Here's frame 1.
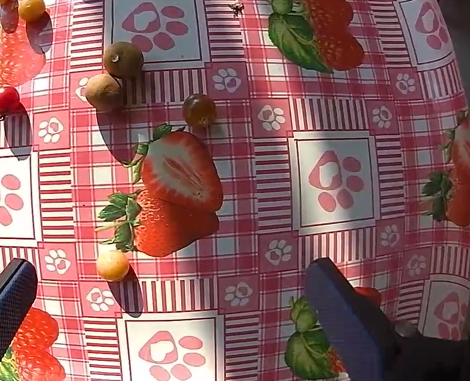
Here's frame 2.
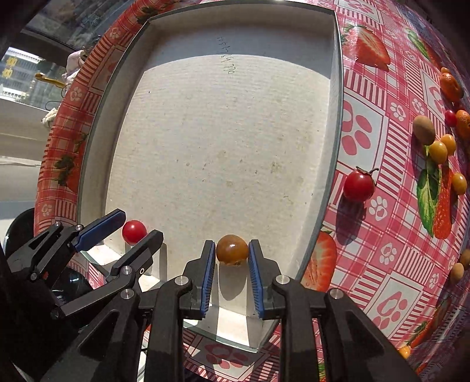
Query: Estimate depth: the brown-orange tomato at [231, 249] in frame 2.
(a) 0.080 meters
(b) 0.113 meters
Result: (b)
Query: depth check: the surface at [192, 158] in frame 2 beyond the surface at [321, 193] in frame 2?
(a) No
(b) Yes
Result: (b)
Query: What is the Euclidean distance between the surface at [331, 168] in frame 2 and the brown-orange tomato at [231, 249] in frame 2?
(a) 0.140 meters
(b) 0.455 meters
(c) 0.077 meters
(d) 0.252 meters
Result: (c)
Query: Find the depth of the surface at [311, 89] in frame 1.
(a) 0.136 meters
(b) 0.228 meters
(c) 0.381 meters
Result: (b)
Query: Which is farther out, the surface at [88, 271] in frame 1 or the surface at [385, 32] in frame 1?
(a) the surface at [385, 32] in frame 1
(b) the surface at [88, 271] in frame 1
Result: (a)
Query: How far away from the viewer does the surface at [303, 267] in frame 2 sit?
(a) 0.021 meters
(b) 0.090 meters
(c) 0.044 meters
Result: (b)
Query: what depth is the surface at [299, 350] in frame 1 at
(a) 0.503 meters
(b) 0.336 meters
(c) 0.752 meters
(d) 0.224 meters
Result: (d)
